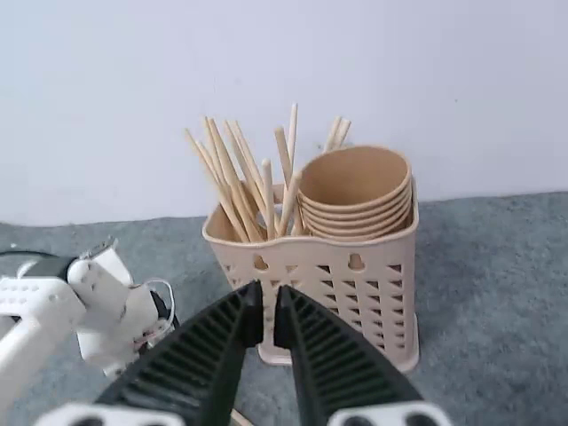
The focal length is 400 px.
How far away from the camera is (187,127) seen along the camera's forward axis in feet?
1.651

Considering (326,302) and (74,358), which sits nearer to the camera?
(326,302)

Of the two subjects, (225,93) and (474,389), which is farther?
(225,93)

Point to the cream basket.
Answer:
(311, 276)

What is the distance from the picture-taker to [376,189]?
0.949 feet

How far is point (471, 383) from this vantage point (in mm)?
319

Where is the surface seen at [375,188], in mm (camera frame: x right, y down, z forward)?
(60, -18, 289)

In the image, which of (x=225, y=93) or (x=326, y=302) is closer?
(x=326, y=302)

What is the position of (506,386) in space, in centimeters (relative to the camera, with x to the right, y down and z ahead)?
(16.5, 13.4, 31.2)

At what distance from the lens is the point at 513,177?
0.458m

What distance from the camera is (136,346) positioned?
336 mm

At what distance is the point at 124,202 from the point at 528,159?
542mm

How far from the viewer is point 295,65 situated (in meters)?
0.426

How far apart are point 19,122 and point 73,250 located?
193mm

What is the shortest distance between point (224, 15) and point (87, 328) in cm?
31.9

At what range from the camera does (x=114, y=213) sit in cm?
62.8

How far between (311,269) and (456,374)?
6.27 inches

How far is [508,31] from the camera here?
36.7 cm
